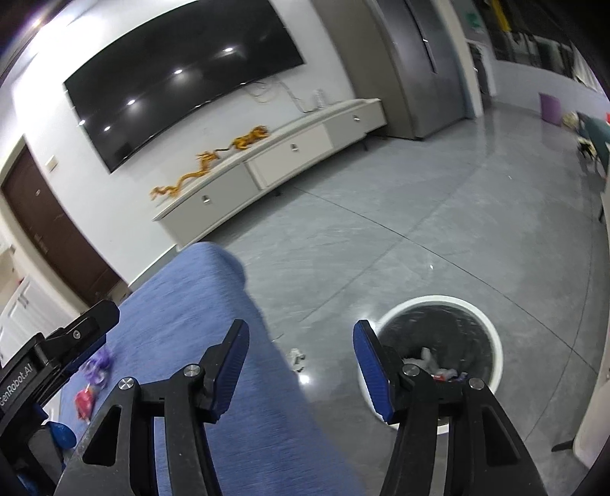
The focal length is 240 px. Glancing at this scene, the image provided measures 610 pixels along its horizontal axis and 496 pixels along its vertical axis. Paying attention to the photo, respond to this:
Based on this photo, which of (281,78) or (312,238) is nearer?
(312,238)

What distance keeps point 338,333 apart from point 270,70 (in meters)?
1.69

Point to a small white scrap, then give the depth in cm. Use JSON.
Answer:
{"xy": [297, 357], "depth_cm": 70.8}

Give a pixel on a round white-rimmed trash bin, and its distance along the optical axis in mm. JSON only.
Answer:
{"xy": [492, 332], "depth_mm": 286}

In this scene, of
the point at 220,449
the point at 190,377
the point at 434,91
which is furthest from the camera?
the point at 434,91

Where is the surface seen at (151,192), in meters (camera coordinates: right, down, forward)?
(-0.927, -0.457, 1.194)

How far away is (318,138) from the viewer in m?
1.42

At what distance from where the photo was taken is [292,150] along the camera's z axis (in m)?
1.39

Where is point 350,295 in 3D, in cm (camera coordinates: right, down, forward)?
(17.3, 10.2, 80.4)

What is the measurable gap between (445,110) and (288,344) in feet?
7.02

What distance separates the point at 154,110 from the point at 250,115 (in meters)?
0.68

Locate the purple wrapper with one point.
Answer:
(97, 363)

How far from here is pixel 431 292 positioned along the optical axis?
674 millimetres

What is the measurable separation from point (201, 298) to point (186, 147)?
1442 mm

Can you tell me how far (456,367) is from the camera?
15.40 inches

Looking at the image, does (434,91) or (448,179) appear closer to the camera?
(448,179)

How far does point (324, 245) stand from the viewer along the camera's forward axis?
1.05 m

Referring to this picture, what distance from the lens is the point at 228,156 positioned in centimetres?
138.9

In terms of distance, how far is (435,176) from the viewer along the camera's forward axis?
110.3cm

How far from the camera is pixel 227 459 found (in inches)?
5.41
